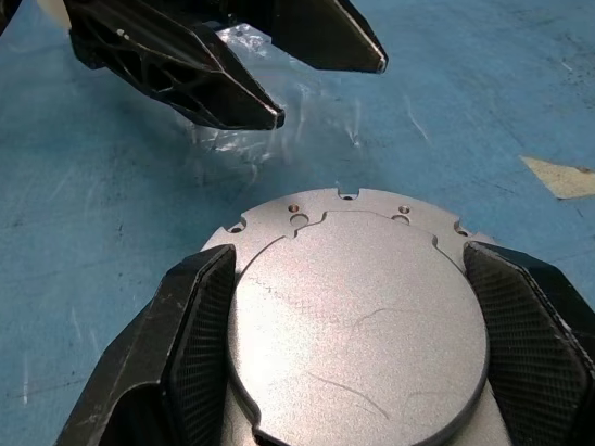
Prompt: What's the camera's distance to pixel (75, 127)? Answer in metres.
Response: 0.242

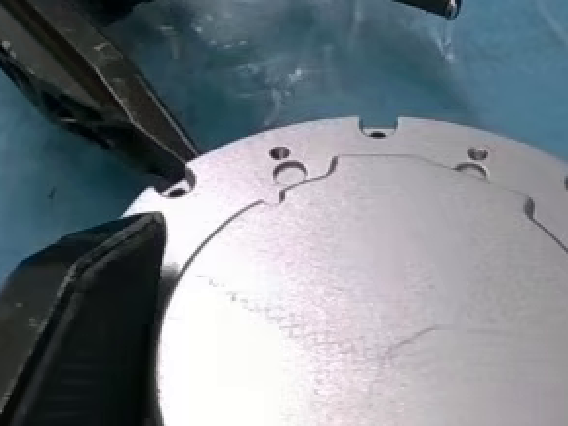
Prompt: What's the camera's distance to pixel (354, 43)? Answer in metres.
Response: 0.239

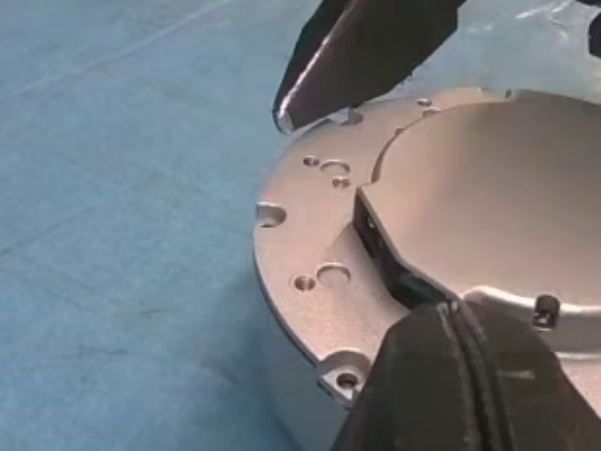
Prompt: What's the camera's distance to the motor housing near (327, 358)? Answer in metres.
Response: 0.107

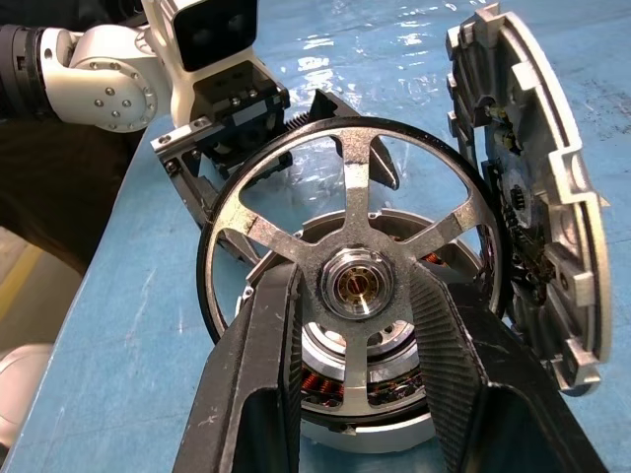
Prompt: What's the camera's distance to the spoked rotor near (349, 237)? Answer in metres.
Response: 0.096

